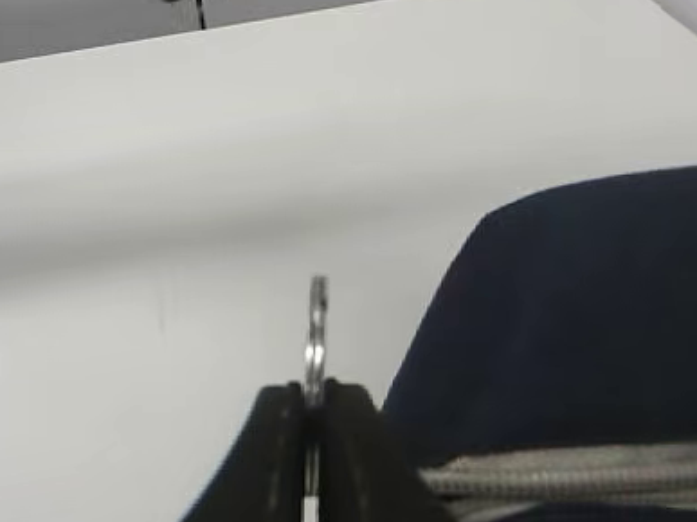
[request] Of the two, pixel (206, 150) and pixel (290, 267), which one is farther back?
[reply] pixel (206, 150)
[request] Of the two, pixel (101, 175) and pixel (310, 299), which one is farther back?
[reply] pixel (101, 175)
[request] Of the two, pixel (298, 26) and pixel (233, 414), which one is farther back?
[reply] pixel (298, 26)
